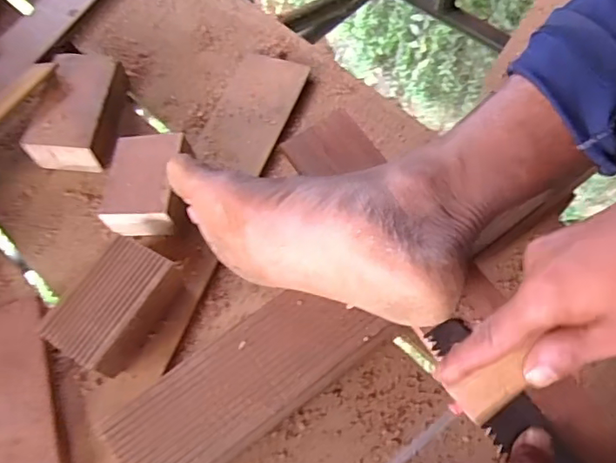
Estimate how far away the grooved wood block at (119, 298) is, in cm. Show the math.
Edge pixels: (154, 251), (71, 360)
Actual size: about 11.7 cm
Size in pixels = sqrt((154 - 71)^2 + (360 - 251)^2) = 137 px
Focal length: about 550 px
Depth = focal length * actual size / size in pixels = 550 * 11.7 / 137 = 47.0 cm
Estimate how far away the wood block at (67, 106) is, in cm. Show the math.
Edge pixels: (98, 54), (57, 169)
Actual size: about 12.6 cm
Size in pixels = sqrt((98 - 57)^2 + (169 - 54)^2) = 122 px
Depth = focal length * actual size / size in pixels = 550 * 12.6 / 122 = 56.8 cm
